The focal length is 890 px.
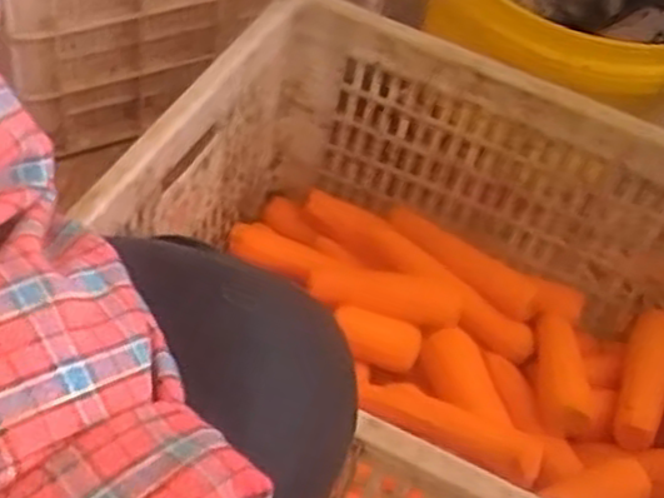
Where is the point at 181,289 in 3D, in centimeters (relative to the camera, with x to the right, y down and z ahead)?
(-4.8, 1.3, 28.4)

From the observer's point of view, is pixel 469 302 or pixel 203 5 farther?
pixel 203 5

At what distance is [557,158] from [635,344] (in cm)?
16.1

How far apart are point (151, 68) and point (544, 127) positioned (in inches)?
15.14

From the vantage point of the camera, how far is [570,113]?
0.658 meters

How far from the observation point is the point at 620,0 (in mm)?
766

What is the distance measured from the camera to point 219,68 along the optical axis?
60.9 centimetres

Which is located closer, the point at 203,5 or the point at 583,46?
the point at 583,46

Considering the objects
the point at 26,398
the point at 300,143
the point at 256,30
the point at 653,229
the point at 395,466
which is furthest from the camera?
the point at 300,143

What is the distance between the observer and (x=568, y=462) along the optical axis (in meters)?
0.659

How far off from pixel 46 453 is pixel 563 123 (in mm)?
552

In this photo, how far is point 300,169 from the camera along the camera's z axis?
80.3 centimetres

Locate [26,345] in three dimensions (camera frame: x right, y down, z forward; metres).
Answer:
(-0.068, 0.022, 0.196)

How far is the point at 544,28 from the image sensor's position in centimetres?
69.5

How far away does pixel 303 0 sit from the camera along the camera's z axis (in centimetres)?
68.0

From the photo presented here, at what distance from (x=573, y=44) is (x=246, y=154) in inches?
10.62

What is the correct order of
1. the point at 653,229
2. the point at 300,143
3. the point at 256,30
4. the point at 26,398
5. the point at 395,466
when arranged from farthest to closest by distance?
the point at 300,143 > the point at 653,229 > the point at 256,30 > the point at 395,466 > the point at 26,398

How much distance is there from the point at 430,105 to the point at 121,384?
0.526 metres

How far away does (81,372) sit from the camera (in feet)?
0.658

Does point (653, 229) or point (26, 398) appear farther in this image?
point (653, 229)

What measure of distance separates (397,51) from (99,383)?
513 mm

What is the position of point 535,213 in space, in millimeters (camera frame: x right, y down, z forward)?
(167, -29, 739)

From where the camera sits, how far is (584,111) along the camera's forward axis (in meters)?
0.650
